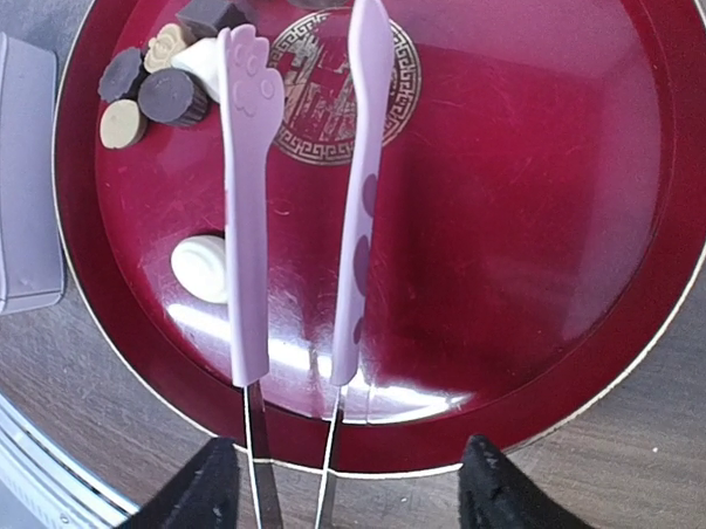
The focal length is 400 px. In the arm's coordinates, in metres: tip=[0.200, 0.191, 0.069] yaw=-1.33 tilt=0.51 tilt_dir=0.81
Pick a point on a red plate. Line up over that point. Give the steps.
Red plate: pixel (543, 207)
Where the gripper would land: (389, 385)
Error right in the picture ~ 0.058 m
Error up in the picture ~ 0.067 m
Picture right, in the arm's axes = (cos(yaw), sin(yaw)) = (cos(-1.33), sin(-1.33)) = (0.238, -0.971)
Picture up, in the arm's axes = (-sin(yaw), cos(yaw)) = (0.971, 0.238)
Move = error right * picture right + error up * picture up = 0.058 * (0.238, -0.971) + 0.067 * (0.971, 0.238) = (0.079, -0.040) m
Goal = tip + move = (0.200, 0.191) + (0.079, -0.040) = (0.279, 0.151) m
Length of the move = sqrt(0.079**2 + (-0.040)**2) = 0.089 m
Lined up to begin with (within 0.02 m)? 0.089 >= 0.02, so no
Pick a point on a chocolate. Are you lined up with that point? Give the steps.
Chocolate: pixel (172, 101)
Where the gripper would land: (389, 385)
Error right in the picture ~ -0.086 m
Error up in the picture ~ 0.118 m
Picture right, in the arm's axes = (cos(yaw), sin(yaw)) = (cos(-1.33), sin(-1.33)) = (0.238, -0.971)
Picture up, in the arm's axes = (-sin(yaw), cos(yaw)) = (0.971, 0.238)
Move = error right * picture right + error up * picture up = -0.086 * (0.238, -0.971) + 0.118 * (0.971, 0.238) = (0.094, 0.112) m
Goal = tip + move = (0.200, 0.191) + (0.094, 0.112) = (0.294, 0.303) m
Length of the move = sqrt(0.094**2 + 0.112**2) = 0.146 m
Lined up (within 0.02 m)? 0.146 >= 0.02, so no
